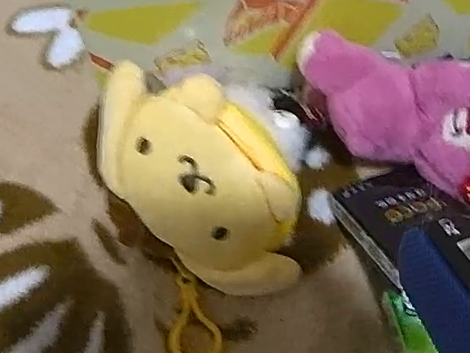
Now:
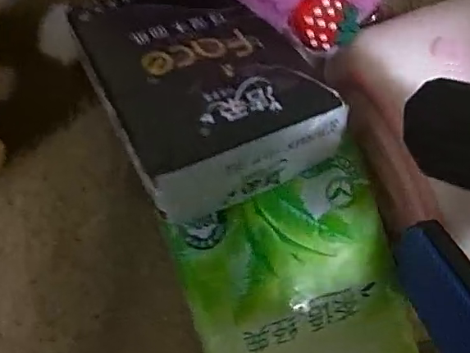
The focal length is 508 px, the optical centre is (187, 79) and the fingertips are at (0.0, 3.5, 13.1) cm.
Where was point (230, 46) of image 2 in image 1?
[430, 206]
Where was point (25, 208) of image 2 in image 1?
[303, 308]
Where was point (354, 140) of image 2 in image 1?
out of view
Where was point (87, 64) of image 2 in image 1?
[349, 221]
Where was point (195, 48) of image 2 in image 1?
[412, 208]
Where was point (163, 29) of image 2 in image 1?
[393, 199]
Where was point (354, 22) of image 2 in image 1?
out of view
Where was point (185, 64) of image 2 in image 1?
[408, 216]
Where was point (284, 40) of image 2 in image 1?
[456, 201]
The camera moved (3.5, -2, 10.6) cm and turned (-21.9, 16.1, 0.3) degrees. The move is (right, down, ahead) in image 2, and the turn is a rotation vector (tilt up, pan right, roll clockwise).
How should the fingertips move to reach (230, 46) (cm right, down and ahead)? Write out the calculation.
Match in image 1: (430, 206)
Lens distortion: too large to triangulate
Depth by eye ≈ 11.9 cm
Right of the camera = (x - centre x) × depth / focal length = (230 - 187) × 11.9 / 508 = 1.0 cm
Down from the camera = (y - centre y) × depth / focal length = (46 - 79) × 11.9 / 508 = -0.8 cm
From the fingertips = (right, down, depth) - fingertips = (1.0, -0.8, 11.9) - (0.0, 3.5, 13.1) = (1.0, -4.3, -1.2) cm
Is that point where the fingertips would close? no
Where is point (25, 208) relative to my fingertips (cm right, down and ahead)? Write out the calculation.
Match in image 1: (303, 308)
Lens distortion: too large to triangulate
Depth by eye ≈ 13.6 cm
Right of the camera ≈ -4.6 cm
Down from the camera ≈ 3.7 cm
From the fingertips = (right, down, depth) - fingertips = (-4.6, 3.7, 13.6) - (0.0, 3.5, 13.1) = (-4.6, 0.2, 0.5) cm
Is that point where the fingertips would close? maybe
